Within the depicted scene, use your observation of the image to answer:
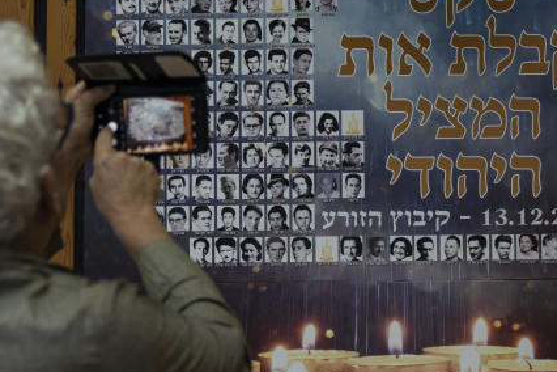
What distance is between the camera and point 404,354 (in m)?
2.47

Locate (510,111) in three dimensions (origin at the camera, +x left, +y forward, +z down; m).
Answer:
(-0.69, 2.42, -0.22)

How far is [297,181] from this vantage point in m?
2.52

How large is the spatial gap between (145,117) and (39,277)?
403 millimetres

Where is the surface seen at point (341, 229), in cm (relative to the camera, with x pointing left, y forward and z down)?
(-19, 249, 13)

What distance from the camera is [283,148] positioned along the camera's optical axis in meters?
2.52

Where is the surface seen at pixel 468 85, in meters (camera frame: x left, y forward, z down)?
(-0.56, 2.44, -0.30)

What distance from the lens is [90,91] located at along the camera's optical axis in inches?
61.3

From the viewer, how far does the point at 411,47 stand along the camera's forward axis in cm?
247

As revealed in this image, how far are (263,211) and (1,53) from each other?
1.42 meters

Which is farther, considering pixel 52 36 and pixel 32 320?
pixel 52 36

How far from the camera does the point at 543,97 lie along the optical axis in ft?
7.93

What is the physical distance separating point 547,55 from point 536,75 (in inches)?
2.7

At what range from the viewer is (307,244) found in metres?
2.50

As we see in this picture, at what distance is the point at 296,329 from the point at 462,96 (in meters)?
0.85

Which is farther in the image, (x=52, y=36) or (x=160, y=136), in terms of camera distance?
(x=52, y=36)

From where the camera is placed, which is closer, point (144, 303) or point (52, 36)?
point (144, 303)

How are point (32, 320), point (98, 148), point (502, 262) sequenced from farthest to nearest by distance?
point (502, 262) > point (98, 148) > point (32, 320)

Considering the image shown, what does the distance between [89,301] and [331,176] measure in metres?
1.42

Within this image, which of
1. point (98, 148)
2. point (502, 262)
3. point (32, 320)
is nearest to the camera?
point (32, 320)

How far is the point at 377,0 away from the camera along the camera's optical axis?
2.49 meters

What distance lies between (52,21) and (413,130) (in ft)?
3.73

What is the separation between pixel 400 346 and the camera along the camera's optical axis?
2469 millimetres
